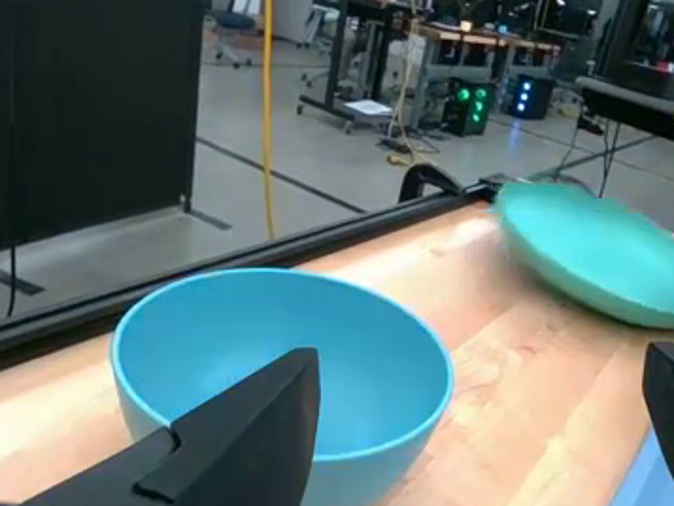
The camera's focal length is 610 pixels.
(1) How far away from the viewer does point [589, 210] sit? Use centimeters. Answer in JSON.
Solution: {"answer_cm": 69}
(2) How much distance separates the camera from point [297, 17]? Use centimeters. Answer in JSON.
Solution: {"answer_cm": 536}
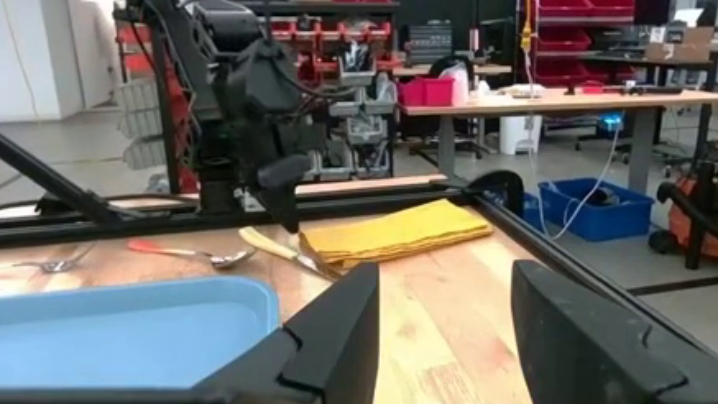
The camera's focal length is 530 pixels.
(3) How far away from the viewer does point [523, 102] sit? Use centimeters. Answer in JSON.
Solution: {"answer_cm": 231}
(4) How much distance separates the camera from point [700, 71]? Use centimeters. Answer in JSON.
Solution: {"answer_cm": 335}
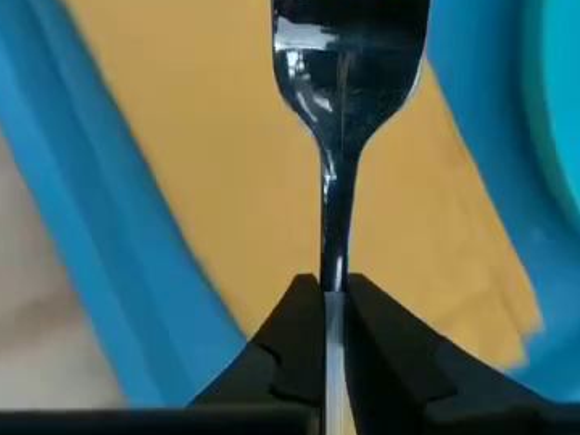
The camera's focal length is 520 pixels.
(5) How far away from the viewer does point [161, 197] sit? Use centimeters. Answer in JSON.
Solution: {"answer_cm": 19}
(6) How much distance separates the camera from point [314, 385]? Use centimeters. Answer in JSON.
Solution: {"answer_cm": 6}
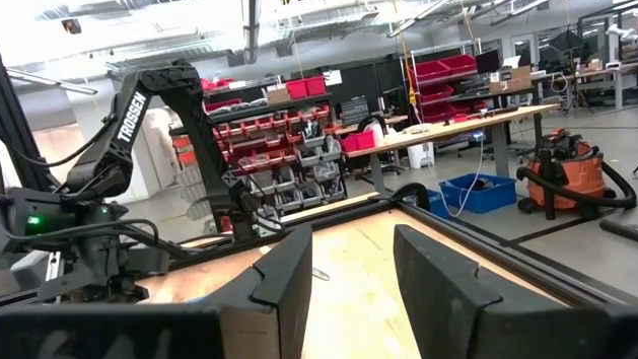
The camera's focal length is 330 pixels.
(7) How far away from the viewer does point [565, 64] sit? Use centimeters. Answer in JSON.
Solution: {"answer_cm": 491}
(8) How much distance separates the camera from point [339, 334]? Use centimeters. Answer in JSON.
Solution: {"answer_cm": 40}
